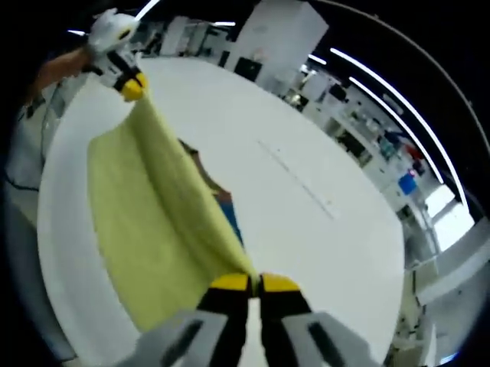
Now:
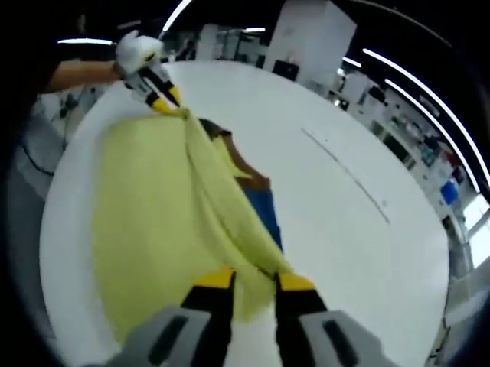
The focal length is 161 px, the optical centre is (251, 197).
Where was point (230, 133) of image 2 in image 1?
[197, 152]
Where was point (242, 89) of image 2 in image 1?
[205, 97]
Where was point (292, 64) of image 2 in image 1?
[255, 62]
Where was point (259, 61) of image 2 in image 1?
[223, 57]
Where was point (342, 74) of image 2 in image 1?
[305, 70]
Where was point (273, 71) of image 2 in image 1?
[235, 70]
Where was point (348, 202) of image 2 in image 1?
[295, 205]
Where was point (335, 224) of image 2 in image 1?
[283, 224]
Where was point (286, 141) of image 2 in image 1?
[244, 154]
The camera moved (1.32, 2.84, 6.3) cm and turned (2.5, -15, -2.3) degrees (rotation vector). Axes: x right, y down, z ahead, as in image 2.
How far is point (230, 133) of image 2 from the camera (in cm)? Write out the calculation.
In image 1: (197, 152)
Lens distortion: small
Corrected for the turn = (197, 152) rotated by (-2.5, 15, 2.3) degrees = (243, 160)
Parallax in y = 160 - 133 = 27 px
Pixels from centre = 160 - 197 = -37 px
Depth = (focal length × move down - pixels from centre × move ahead) / parallax = (161 × 2.84 - (-37) × 6.3) / 27 = (457.24 - (-233.1)) / 27 = 690.34 / 27 = 25.6 cm
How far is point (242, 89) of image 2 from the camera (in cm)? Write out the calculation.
In image 1: (205, 97)
Lens distortion: too large to triangulate
Depth ≈ 47.0 cm
